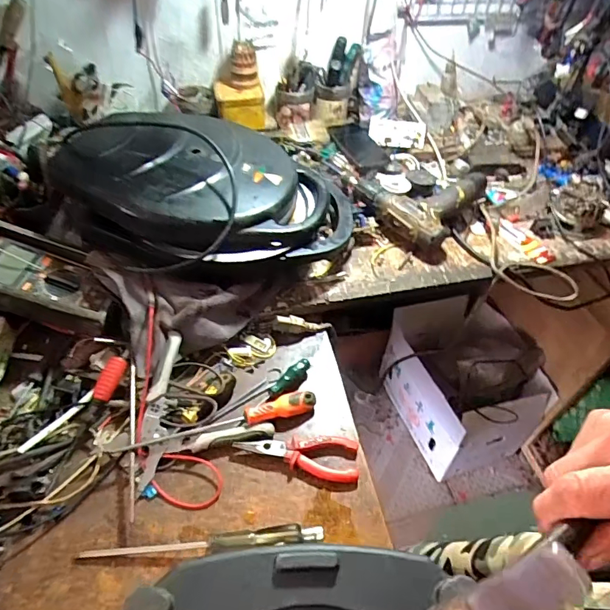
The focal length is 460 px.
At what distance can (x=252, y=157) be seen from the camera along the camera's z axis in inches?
28.57

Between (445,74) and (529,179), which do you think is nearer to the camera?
(529,179)

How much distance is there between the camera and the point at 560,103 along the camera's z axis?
3.550 feet

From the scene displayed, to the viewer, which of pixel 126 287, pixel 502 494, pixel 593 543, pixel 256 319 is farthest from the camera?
pixel 502 494

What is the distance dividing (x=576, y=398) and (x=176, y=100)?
3.860 ft

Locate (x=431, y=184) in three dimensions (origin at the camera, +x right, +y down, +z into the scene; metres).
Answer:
(0.242, -0.230, 0.882)

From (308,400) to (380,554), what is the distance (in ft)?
0.985

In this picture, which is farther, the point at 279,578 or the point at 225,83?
the point at 225,83

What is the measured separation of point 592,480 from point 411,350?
120.8 cm

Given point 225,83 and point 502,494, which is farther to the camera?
point 502,494

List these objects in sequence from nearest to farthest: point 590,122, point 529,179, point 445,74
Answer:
point 529,179
point 590,122
point 445,74

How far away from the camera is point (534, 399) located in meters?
1.203

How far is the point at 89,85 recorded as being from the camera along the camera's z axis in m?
0.922

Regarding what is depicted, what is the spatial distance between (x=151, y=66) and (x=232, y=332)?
1.683 ft

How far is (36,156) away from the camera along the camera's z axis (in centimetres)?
70.4

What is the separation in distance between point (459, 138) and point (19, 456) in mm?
983

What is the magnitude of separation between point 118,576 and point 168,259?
1.216 feet

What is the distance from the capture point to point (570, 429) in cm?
129.0

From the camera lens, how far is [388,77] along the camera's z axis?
1.037m

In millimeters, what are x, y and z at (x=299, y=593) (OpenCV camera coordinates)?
(-3, 169, 271)

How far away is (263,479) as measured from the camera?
53.3 cm

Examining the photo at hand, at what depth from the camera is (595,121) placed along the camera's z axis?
3.372 ft

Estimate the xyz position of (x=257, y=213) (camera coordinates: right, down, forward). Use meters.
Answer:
(-0.066, -0.125, 0.636)
